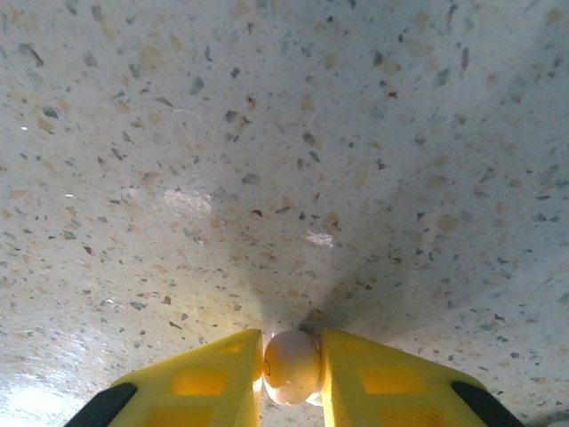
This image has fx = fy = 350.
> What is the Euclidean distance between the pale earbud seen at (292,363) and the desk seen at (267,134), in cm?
5.4 cm
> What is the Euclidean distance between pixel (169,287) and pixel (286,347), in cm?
3.5 cm
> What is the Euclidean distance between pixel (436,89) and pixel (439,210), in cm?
2.4 cm
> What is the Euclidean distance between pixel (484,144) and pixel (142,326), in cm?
10.0 cm
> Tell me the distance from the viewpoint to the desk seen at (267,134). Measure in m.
0.067 m
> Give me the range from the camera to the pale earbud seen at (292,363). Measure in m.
0.084 m
